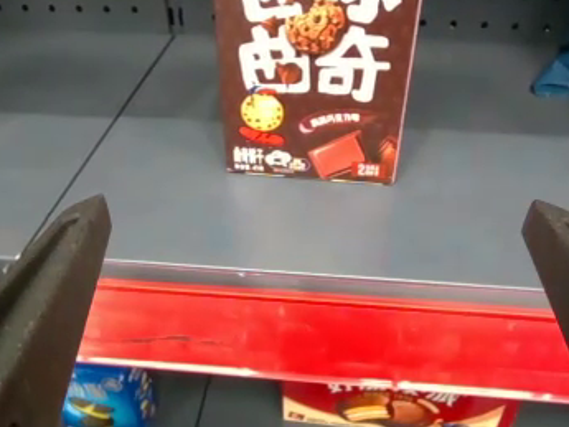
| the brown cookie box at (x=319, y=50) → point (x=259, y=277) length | 10.9 centimetres. |
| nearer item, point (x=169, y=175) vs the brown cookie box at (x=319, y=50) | The brown cookie box at (x=319, y=50). |
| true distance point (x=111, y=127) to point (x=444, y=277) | 22.6 centimetres. |
